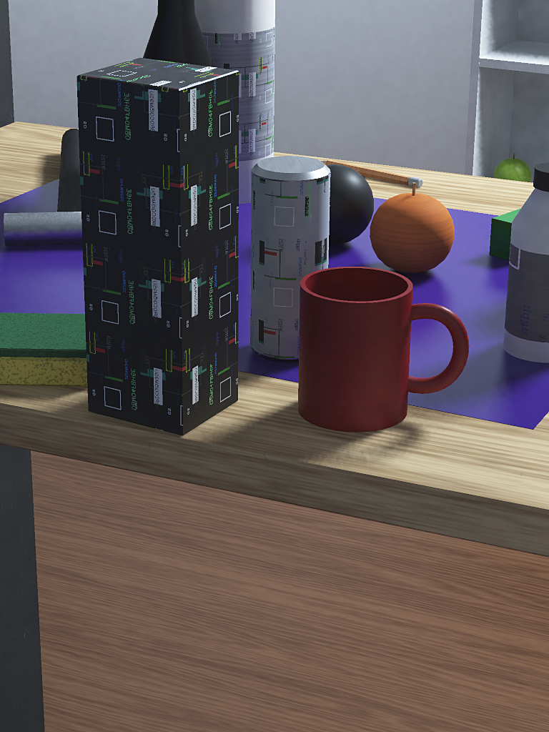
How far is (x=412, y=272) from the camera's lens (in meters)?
1.279

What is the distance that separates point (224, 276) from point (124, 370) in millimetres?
85

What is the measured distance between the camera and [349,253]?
1.334 metres

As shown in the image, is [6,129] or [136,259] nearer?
[136,259]

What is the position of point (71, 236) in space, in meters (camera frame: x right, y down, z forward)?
(-0.169, -0.107, 1.337)

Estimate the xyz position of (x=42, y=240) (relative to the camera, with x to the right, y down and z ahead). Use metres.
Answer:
(-0.193, -0.104, 1.337)

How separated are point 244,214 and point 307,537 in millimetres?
1278

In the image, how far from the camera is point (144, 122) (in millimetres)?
928

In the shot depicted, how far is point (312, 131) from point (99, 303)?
10.762 feet

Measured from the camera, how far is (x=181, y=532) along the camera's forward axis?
265.2cm

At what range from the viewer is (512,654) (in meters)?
2.316

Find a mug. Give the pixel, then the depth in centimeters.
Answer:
[364, 348], 97.6 centimeters

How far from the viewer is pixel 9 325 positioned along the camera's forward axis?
3.577ft

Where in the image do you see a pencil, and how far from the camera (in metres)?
[379,174], 1.548 metres

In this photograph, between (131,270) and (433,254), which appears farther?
(433,254)

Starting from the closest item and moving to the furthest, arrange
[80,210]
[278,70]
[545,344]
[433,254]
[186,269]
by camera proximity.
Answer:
[186,269]
[545,344]
[433,254]
[80,210]
[278,70]

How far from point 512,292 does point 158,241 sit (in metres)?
0.282

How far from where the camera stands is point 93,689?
2.221 m

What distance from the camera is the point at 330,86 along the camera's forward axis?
13.719ft
